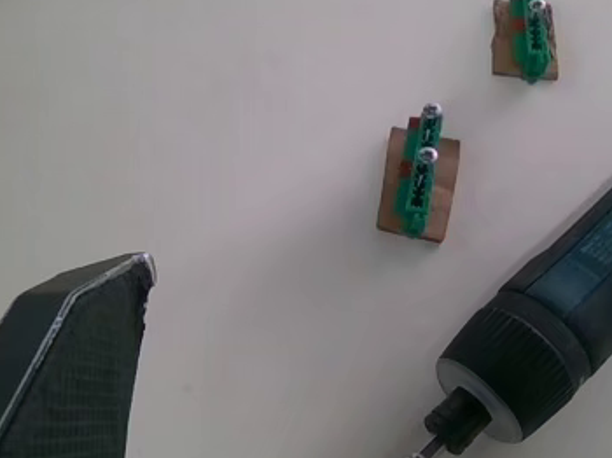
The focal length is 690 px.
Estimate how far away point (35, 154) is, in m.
0.26
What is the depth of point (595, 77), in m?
0.28
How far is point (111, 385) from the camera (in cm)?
8.6
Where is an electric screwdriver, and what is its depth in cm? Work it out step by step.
Location: (553, 326)
Edge pixels: (507, 283), (594, 371)
Apparent size = √((594 - 507)² + (371 - 283)²) = 124 px
Physical size ≈ 3.6 cm
Distance from the camera = focal length · physical size / apparent size = 690 · 3.6 / 124 = 20.0 cm
